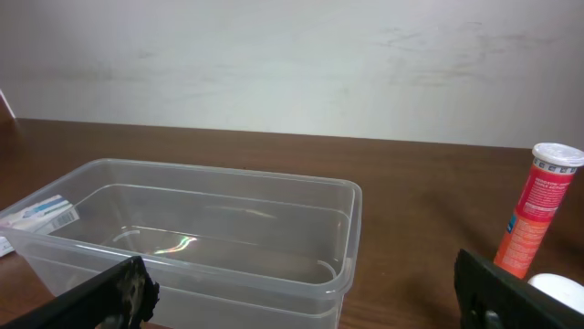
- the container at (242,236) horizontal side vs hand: left
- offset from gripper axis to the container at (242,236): 2.3 inches left, then 6.1 inches down
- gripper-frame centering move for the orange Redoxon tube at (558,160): 8.3 inches right, then 0.9 inches down
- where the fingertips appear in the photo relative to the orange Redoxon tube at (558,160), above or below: below
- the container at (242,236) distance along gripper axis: 8.4 inches
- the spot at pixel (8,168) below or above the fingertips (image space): above
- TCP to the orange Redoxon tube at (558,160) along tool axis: 5.5 inches
